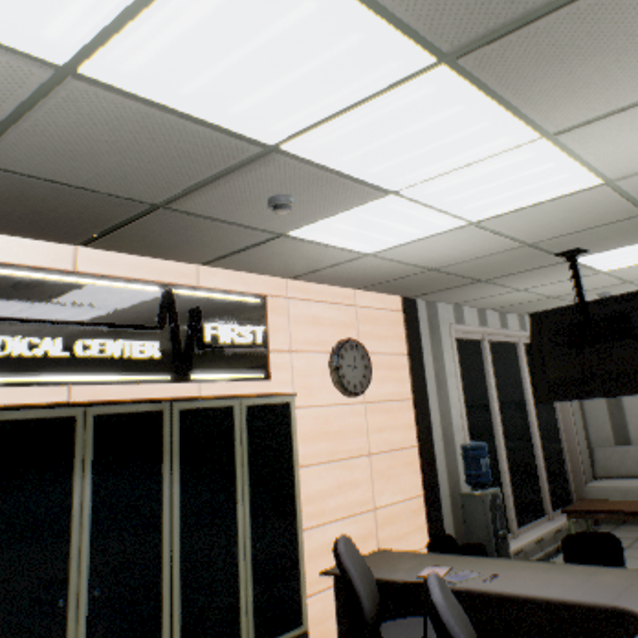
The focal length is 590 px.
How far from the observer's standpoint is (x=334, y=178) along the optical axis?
10.6ft

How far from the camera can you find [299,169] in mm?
3081

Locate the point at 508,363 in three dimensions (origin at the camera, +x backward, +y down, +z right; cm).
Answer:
(-912, 64, 297)

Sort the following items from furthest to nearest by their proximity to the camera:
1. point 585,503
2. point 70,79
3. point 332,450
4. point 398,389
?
point 585,503, point 398,389, point 332,450, point 70,79

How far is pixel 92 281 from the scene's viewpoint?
163 inches

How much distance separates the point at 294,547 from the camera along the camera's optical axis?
14.7 feet

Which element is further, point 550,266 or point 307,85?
point 550,266

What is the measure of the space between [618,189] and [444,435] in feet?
13.3

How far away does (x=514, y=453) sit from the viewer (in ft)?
28.6

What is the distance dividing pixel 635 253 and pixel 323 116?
445 centimetres

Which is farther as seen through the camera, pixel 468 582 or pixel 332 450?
pixel 332 450

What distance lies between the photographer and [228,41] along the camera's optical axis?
6.41 feet

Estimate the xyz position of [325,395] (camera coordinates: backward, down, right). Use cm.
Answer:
(-575, 68, 8)

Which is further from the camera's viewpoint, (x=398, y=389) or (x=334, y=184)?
(x=398, y=389)

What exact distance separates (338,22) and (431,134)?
101 cm

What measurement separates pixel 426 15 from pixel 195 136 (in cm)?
123

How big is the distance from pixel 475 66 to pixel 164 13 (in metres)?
1.19

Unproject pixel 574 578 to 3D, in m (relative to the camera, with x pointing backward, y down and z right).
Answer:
(-4.28, 1.77, 1.80)

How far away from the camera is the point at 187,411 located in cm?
399

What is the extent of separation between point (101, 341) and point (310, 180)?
1901mm

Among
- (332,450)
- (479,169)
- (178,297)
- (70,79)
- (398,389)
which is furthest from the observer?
(398,389)

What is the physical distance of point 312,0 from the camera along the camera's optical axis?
1766 millimetres

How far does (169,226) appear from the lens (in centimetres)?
385
